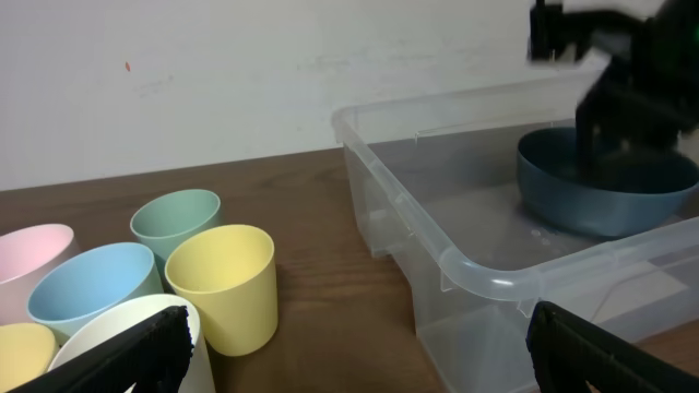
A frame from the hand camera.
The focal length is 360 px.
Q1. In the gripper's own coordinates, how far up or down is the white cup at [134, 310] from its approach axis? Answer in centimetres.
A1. down by 9.2 centimetres

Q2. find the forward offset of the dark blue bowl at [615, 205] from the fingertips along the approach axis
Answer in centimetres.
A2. ~20.8 centimetres

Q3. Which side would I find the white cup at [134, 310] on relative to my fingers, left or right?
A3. left

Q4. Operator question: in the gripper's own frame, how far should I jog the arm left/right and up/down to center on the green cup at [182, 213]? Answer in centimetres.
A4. left by 16.5 centimetres, down by 9.3 centimetres

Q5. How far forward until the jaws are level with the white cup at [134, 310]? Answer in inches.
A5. ~3.9 inches

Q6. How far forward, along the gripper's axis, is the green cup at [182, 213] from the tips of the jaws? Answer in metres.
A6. ~0.231 metres

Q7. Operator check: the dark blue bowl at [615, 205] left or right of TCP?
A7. right

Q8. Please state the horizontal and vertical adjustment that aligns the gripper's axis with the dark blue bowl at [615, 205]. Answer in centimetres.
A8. right by 23.5 centimetres, down by 7.2 centimetres

